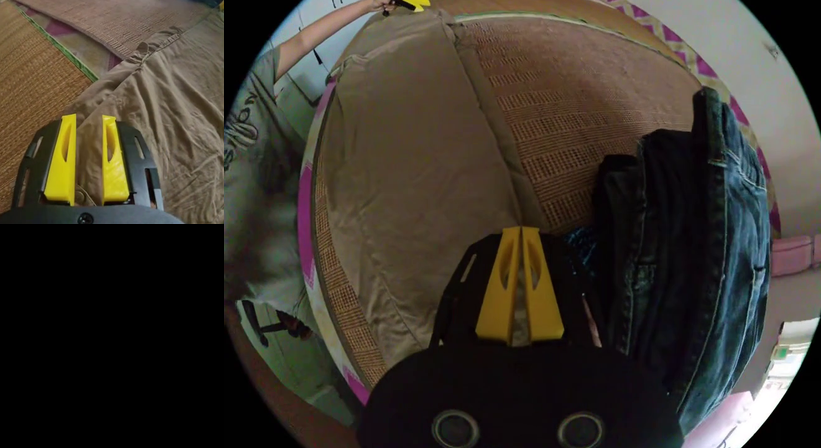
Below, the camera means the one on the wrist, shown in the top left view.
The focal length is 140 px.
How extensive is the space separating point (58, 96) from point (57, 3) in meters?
0.639

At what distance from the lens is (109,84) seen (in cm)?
26.8

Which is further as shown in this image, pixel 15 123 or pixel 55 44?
pixel 55 44

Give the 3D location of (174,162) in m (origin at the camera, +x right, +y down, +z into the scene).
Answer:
(0.109, 0.085, 0.215)

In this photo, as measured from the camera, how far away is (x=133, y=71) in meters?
0.282

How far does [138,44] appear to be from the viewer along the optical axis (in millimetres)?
352

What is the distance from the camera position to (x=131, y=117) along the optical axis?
0.241 m

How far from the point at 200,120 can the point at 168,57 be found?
0.169 m

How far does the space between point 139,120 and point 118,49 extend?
0.220 meters

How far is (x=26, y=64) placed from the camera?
350 millimetres

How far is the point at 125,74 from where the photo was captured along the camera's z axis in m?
0.278

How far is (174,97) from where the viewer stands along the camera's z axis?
26.9 cm

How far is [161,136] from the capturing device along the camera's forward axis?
0.233 m

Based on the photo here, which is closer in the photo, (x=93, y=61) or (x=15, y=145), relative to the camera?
(x=15, y=145)

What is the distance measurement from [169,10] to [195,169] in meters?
0.573

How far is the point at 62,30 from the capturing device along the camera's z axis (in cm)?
43.2

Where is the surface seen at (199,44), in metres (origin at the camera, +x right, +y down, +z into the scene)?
(0.275, -0.202, 0.347)

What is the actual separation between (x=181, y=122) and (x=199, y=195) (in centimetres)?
13.6

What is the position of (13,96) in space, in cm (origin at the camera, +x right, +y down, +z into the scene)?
(-26.3, -4.4, 30.4)

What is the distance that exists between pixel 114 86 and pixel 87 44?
210 millimetres

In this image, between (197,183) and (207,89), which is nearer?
(197,183)

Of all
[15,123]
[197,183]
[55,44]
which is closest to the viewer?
[197,183]

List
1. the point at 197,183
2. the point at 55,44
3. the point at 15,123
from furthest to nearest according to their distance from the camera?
the point at 55,44 → the point at 15,123 → the point at 197,183
